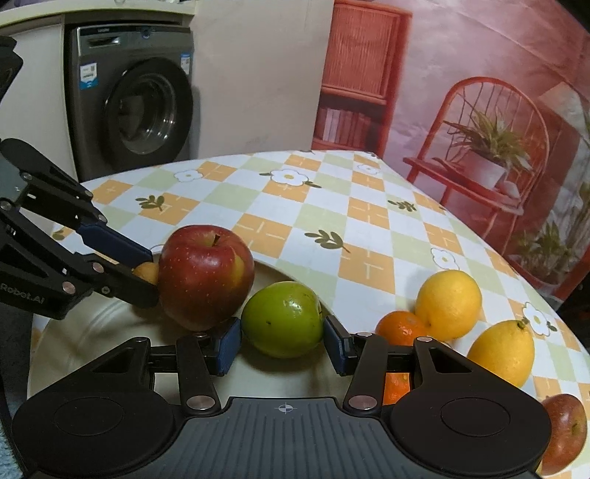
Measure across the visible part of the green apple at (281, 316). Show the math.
True span: about 4.0 cm
Opposite edges: (278, 282), (286, 359)
Apparent span = sqrt((286 - 278)^2 + (359 - 282)^2) = 77 px
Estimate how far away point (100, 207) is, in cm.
27.3
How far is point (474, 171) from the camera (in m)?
0.627
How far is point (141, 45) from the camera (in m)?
0.639
